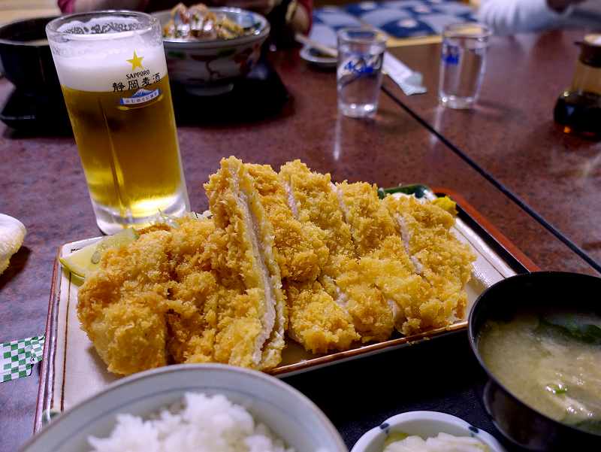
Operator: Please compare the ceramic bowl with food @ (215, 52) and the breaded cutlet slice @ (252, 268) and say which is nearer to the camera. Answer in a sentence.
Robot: The breaded cutlet slice is closest.
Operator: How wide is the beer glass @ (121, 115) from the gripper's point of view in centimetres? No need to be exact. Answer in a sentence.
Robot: It's about 8 centimeters across.
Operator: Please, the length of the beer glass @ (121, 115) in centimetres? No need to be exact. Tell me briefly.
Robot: 16 centimeters end to end.
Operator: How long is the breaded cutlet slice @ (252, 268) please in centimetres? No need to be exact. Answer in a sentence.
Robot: That's around 14 centimeters.
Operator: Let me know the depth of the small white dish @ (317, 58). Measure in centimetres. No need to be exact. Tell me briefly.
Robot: Close to 87 centimeters.
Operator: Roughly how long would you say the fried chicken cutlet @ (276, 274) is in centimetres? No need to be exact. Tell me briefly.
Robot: Roughly 25 centimeters at its longest.
